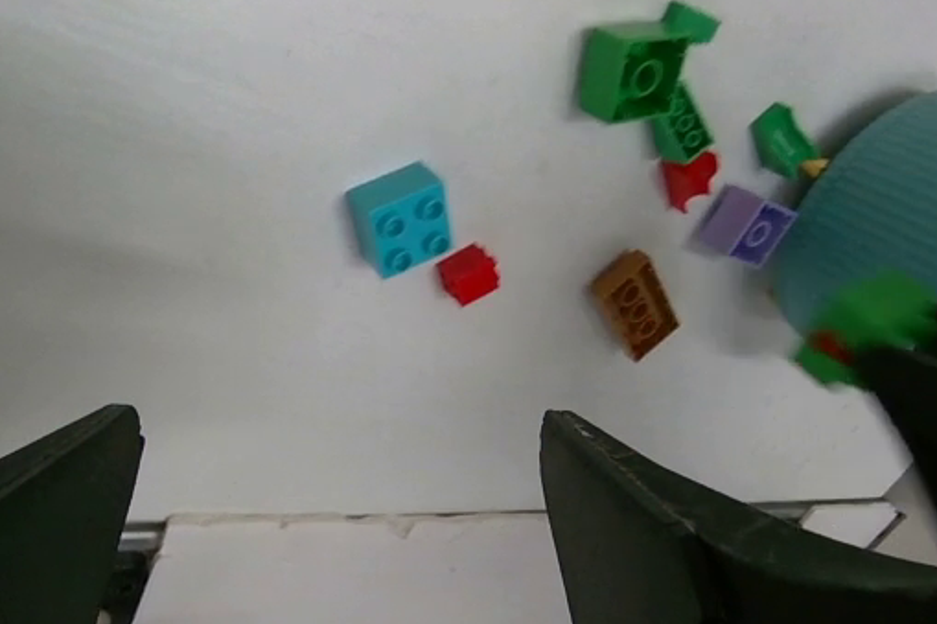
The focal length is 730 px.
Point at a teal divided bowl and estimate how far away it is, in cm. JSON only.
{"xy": [884, 208], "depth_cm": 32.9}
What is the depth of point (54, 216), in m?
0.232
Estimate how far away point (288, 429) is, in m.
0.330
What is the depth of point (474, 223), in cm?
30.4
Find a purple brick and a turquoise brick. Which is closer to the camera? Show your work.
Purple brick: at (746, 225), depth: about 34.5 cm
Turquoise brick: at (398, 208), depth: about 26.1 cm
Depths: 26.1 < 34.5
Answer: turquoise brick
